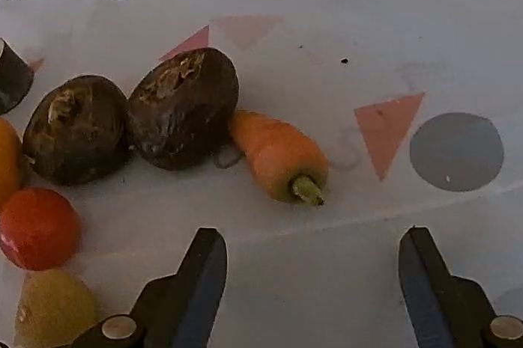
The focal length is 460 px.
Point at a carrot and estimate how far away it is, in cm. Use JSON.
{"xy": [281, 156], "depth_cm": 13.0}
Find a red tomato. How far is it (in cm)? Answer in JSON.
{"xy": [39, 228], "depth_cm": 12.5}
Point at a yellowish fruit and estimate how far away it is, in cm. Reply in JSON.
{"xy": [54, 309], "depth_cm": 10.7}
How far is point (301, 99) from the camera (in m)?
0.17
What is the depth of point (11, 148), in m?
0.15
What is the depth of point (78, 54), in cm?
20.9
